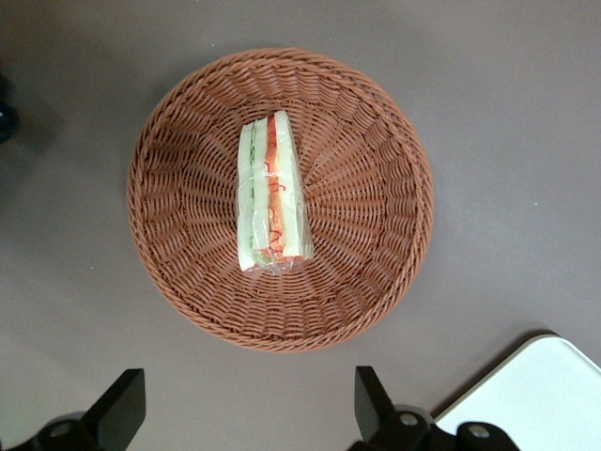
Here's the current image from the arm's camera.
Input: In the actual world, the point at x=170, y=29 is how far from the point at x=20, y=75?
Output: About 17.0cm apart.
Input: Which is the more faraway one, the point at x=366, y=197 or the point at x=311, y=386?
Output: The point at x=311, y=386, by depth.
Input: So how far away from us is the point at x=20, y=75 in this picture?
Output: It's 38.0cm away.
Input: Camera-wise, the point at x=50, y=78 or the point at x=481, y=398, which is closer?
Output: The point at x=50, y=78, it seems.
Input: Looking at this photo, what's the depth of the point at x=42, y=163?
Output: About 40.3cm from the camera.
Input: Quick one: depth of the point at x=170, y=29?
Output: I'd estimate 35.8cm.
